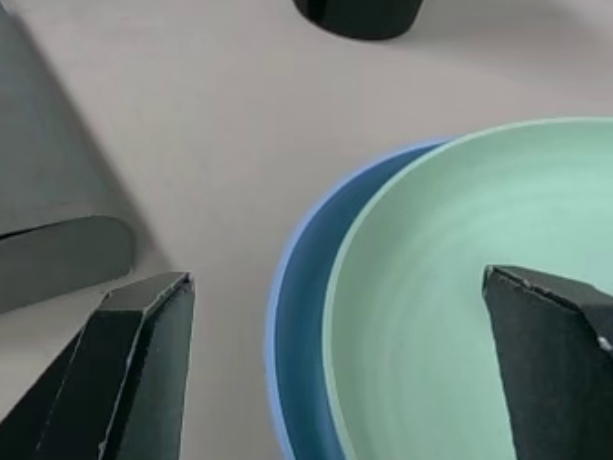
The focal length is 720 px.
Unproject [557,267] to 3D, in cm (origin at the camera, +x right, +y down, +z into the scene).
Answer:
(7.7, 1.1, 22.7)

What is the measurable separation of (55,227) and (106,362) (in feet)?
0.371

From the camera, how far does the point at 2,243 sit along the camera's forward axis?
6.71 inches

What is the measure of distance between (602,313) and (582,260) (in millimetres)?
160

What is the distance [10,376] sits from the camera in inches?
6.93

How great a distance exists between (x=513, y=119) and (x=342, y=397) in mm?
177

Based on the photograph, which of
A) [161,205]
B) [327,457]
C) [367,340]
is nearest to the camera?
[327,457]

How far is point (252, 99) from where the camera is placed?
10.81 inches

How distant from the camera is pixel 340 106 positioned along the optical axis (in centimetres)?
28.2

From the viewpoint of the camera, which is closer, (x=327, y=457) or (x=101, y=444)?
(x=101, y=444)

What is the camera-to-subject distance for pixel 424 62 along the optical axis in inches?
12.40

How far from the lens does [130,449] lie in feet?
0.222

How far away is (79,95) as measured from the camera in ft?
0.838

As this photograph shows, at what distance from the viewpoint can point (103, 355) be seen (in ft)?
0.240

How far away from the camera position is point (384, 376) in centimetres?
17.9

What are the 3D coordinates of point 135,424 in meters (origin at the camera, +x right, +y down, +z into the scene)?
(-0.017, 0.019, 0.070)

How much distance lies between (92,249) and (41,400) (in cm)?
12.3

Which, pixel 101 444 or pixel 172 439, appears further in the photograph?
pixel 172 439

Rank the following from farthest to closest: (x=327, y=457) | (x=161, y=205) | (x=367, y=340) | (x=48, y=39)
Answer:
1. (x=48, y=39)
2. (x=161, y=205)
3. (x=367, y=340)
4. (x=327, y=457)

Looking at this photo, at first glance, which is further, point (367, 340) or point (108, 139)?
point (108, 139)

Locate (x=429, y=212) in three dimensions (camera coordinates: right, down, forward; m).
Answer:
(0.035, -0.005, 0.208)

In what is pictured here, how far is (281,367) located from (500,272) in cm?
6.6
